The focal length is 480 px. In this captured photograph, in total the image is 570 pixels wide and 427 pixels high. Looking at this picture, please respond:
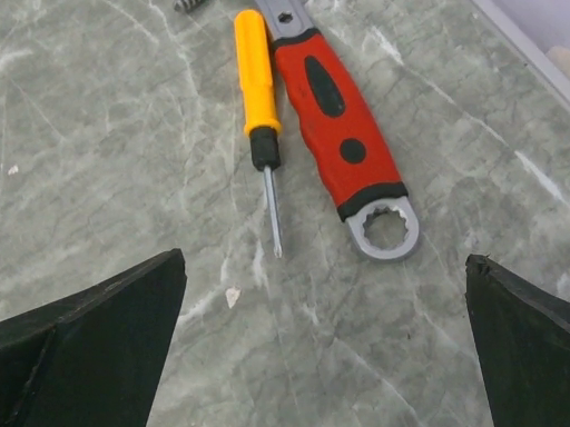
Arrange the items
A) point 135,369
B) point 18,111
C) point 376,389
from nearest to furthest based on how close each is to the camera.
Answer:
1. point 135,369
2. point 376,389
3. point 18,111

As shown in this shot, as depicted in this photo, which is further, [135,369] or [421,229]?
[421,229]

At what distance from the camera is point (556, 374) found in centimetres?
8.2

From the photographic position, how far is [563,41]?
10.23 inches

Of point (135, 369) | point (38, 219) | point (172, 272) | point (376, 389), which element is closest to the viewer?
point (135, 369)

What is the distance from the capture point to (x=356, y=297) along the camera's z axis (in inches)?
8.45

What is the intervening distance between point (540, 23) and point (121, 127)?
0.805 feet

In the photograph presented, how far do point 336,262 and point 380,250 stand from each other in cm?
2.1

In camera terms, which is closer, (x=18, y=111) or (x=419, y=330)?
(x=419, y=330)

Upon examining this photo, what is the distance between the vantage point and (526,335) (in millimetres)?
95

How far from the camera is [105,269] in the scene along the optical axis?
0.767ft

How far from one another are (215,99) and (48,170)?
92 millimetres

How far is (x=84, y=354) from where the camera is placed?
9.8cm

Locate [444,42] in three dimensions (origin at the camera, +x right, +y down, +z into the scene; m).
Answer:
(0.092, -0.098, 0.266)

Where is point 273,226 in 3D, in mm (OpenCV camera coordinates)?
(-5, 6, 224)

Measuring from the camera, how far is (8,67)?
0.290m

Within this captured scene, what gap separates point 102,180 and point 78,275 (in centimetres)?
4.9

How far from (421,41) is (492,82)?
0.156ft

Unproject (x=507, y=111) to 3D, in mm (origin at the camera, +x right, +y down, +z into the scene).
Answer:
(118, -54, 244)

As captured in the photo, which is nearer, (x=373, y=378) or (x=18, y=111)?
(x=373, y=378)

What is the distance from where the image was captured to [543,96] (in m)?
0.246

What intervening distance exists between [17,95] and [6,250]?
92 mm

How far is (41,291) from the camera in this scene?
233 millimetres
